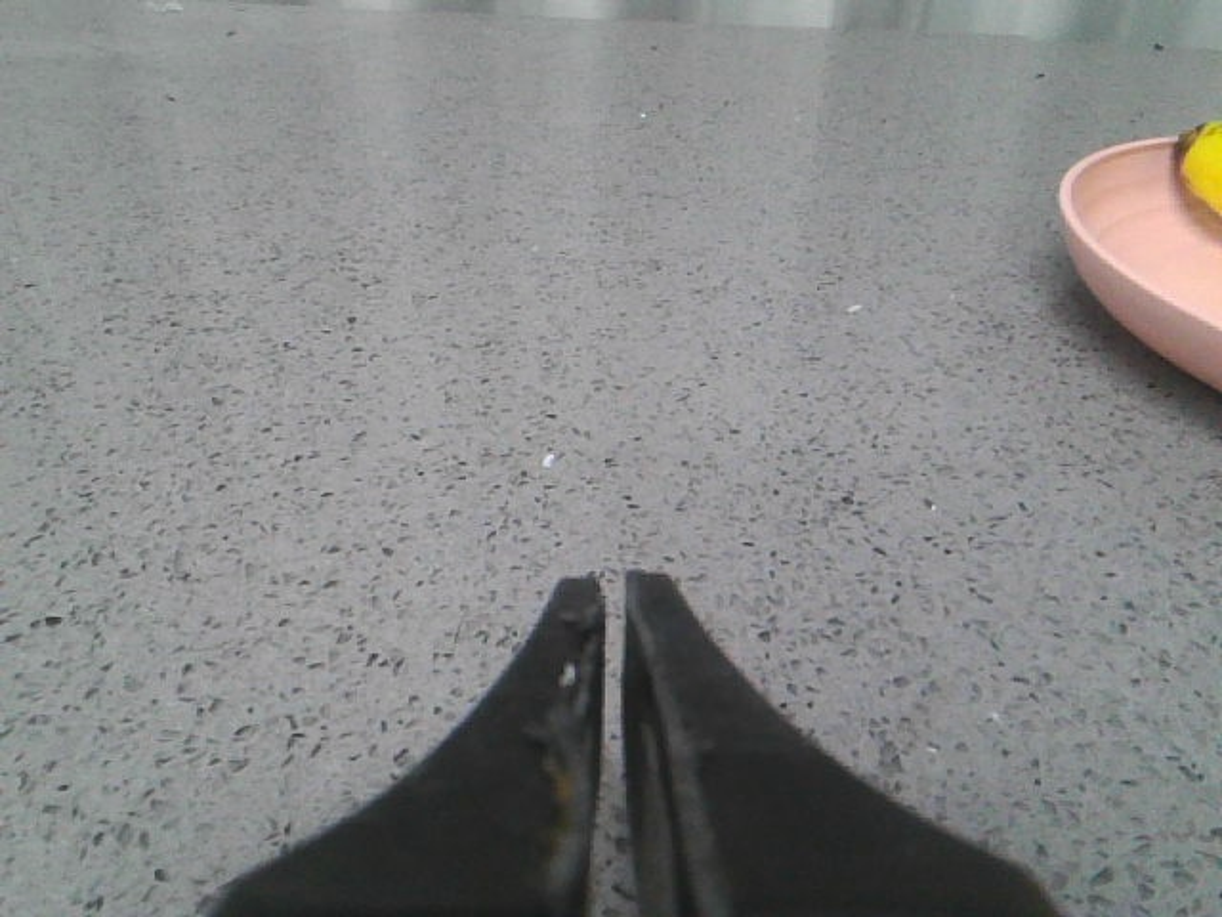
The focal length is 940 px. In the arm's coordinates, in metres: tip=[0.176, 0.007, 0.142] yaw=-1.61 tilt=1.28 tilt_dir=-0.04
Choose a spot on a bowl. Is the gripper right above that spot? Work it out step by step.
Bowl: at (1142, 239)
Where the gripper would land: (591, 866)
Error right in the picture ≈ 0.181 m
Error up in the picture ≈ 0.218 m
Picture right, in the arm's axes = (cos(yaw), sin(yaw)) = (cos(-1.61), sin(-1.61)) = (-0.039, -0.999)
Picture up, in the arm's axes = (-sin(yaw), cos(yaw)) = (0.999, -0.039)
Move = error right * picture right + error up * picture up = 0.181 * (-0.039, -0.999) + 0.218 * (0.999, -0.039) = (0.211, -0.189) m
Goal = tip + move = (0.176, 0.007) + (0.211, -0.189) = (0.387, -0.182) m
Length of the move = sqrt(0.211^2 + (-0.189)^2) = 0.283 m
Lined up (within 0.02 m)? 0.283 >= 0.02, so no
